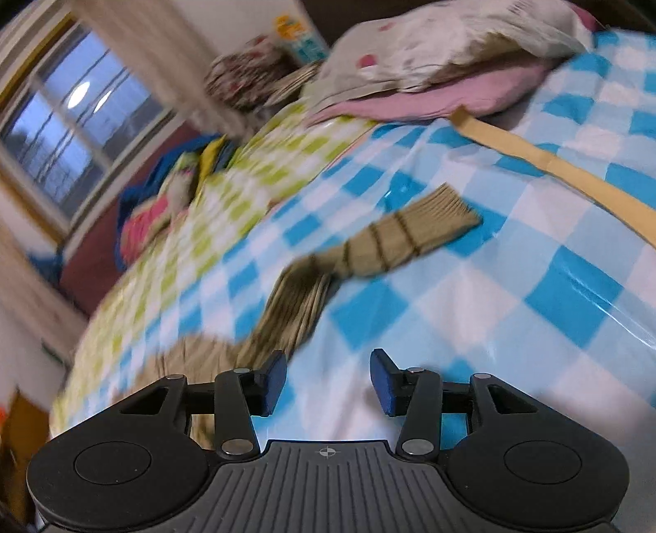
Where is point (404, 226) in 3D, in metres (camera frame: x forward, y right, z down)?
(0.268, 0.068, -0.036)

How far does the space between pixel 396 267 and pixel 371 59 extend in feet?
1.520

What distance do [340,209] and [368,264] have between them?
170mm

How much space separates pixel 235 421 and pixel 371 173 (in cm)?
39.8

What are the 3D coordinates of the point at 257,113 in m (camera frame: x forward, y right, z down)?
(1.720, -0.436, -0.963)

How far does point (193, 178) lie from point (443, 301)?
5.416 feet

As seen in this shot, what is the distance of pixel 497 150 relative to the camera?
26.2 cm

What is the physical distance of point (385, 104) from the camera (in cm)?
49.0

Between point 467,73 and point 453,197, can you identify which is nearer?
point 453,197

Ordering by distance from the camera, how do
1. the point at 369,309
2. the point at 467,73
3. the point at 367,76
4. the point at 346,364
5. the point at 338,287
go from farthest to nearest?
the point at 367,76 > the point at 467,73 > the point at 338,287 > the point at 369,309 > the point at 346,364

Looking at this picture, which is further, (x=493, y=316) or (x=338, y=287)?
(x=338, y=287)

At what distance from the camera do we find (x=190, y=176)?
1.530 meters

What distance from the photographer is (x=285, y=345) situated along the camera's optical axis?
24.4cm

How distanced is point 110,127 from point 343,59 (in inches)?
84.47

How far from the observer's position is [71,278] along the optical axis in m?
1.725

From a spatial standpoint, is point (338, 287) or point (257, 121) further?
point (257, 121)

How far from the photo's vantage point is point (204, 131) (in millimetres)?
1749

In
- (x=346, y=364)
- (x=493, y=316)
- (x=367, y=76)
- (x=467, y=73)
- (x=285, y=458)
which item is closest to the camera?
(x=285, y=458)

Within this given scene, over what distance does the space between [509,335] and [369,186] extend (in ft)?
0.929

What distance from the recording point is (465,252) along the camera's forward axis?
0.724ft

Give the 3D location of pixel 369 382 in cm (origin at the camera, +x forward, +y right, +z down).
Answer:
(18.9, 2.7, 7.5)

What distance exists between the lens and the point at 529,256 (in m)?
0.184

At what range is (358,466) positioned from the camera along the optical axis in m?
0.048
